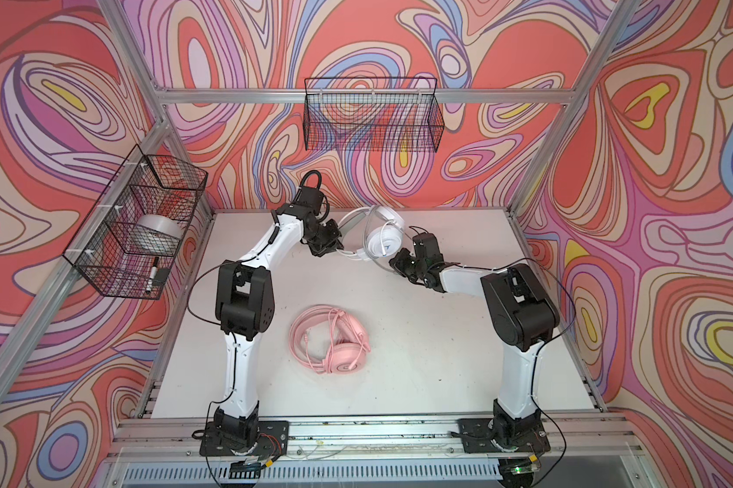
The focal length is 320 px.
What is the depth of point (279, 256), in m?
0.643
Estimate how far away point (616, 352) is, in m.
0.805
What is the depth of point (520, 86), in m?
0.942
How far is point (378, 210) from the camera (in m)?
0.891
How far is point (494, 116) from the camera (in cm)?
101.5
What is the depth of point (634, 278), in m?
0.747
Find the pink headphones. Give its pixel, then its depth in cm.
(349, 350), 79.4 cm
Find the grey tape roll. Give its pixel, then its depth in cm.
(166, 226), 75.1 cm
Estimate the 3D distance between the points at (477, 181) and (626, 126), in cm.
46.3
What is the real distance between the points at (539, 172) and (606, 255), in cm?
41.5
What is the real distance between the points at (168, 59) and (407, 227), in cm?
78.9
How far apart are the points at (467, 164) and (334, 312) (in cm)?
71.8
